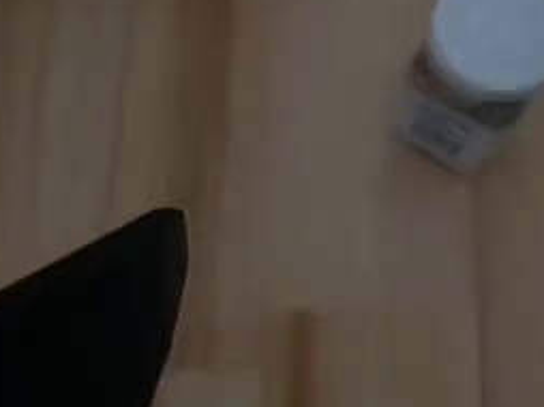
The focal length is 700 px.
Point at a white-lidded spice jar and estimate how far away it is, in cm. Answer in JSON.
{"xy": [489, 58], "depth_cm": 22.1}
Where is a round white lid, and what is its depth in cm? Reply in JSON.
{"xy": [500, 18], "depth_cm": 22.5}
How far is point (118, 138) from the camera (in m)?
0.319
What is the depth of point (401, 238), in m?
0.310
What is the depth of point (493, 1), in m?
0.227
